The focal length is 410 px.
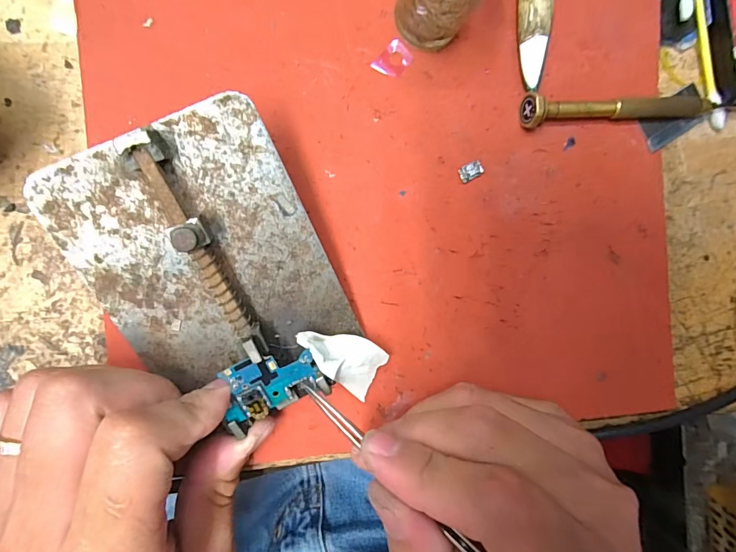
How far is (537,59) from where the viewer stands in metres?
0.178

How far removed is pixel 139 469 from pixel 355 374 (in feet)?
0.276

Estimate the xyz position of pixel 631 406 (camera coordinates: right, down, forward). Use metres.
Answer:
(0.129, 0.064, 0.203)

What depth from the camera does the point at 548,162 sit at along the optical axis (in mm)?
192

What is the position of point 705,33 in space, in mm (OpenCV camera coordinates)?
(159, -114, 195)

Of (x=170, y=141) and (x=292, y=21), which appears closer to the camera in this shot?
(x=170, y=141)

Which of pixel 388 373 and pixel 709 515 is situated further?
pixel 709 515

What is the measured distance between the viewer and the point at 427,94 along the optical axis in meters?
0.184

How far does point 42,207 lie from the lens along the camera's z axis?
13.5cm

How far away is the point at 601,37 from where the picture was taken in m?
0.191

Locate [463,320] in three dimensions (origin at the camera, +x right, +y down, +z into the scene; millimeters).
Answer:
(43, 20, 188)

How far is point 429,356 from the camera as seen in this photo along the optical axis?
0.187 m

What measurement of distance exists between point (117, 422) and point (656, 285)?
0.230 metres

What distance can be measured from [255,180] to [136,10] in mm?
90

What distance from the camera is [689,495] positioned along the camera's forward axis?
0.419 meters

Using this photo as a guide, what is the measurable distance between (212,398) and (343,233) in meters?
0.084

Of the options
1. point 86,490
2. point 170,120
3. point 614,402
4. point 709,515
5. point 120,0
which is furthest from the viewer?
point 709,515

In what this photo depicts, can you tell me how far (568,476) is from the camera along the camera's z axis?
0.134m

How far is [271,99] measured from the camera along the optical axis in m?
0.175

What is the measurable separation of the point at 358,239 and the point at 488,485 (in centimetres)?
10.6

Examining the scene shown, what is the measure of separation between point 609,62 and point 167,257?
210mm

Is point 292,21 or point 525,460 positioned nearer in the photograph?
point 525,460

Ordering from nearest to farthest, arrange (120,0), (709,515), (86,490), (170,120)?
(86,490)
(170,120)
(120,0)
(709,515)
